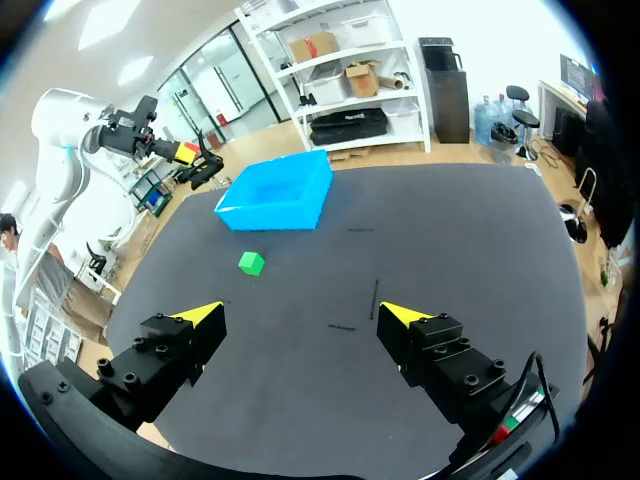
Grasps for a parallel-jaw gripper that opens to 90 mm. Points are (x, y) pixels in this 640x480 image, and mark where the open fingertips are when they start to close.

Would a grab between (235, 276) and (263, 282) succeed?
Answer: No

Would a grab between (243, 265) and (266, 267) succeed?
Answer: Yes

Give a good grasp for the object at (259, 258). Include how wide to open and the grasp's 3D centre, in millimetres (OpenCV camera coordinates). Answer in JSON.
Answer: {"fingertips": [[243, 281], [260, 251]], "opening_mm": 67, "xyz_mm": [-102, 60, 375]}

